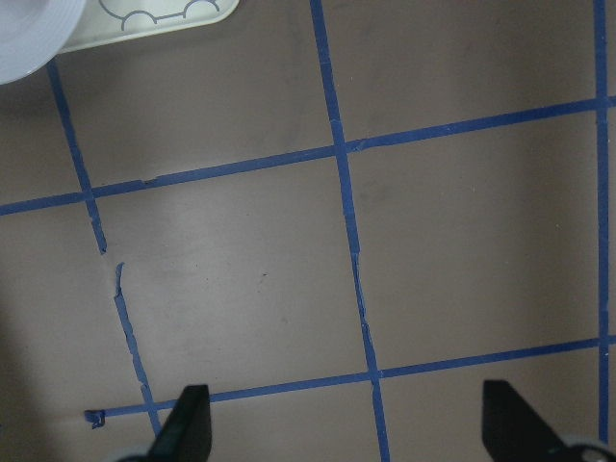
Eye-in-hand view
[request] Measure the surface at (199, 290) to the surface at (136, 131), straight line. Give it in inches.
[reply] 6.4
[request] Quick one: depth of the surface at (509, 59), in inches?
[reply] 15.3
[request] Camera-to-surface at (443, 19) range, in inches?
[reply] 15.0
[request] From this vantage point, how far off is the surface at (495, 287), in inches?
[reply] 17.4
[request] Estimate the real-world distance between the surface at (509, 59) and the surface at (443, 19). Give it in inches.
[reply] 2.7
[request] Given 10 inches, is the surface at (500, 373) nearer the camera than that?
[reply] No
